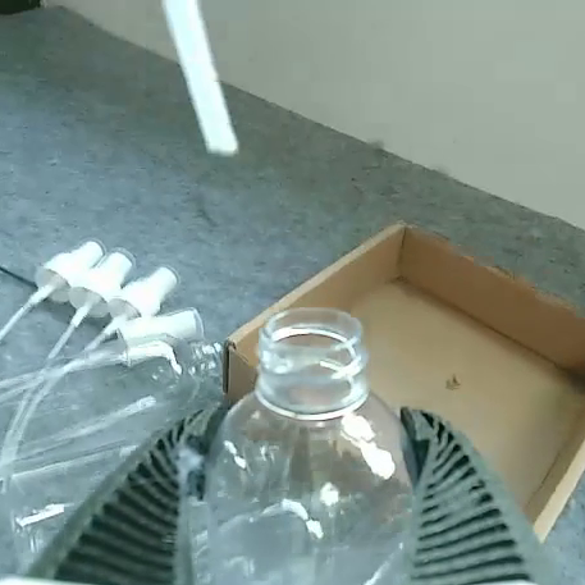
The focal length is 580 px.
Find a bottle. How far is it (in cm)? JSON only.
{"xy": [307, 485], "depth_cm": 10.4}
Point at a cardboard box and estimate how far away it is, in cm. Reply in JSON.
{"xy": [481, 351], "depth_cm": 33.5}
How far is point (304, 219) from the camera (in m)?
0.414
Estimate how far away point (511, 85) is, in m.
0.432
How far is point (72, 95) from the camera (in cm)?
50.7
